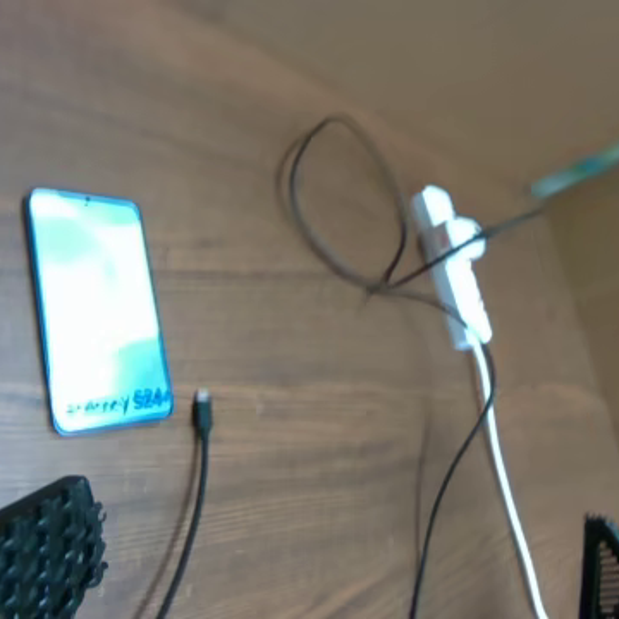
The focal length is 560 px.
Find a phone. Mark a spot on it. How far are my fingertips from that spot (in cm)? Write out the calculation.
Where the fingertips would meet: at (362, 508), depth ≈ 9.5 cm
Phone: at (104, 358), depth ≈ 35.0 cm
Ahead = object depth − fingertip depth = 35.0 − 9.5 = 25.5 cm
Right of the fingertips ≈ -16.5 cm
Down from the fingertips ≈ -0.4 cm
Distance = √(ahead² + right² + down²) = √(25.5² + (-16.5)² + (-0.4)²) = 30.4 cm
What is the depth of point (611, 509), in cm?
84.9
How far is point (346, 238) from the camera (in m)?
0.592
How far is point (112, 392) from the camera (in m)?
0.346
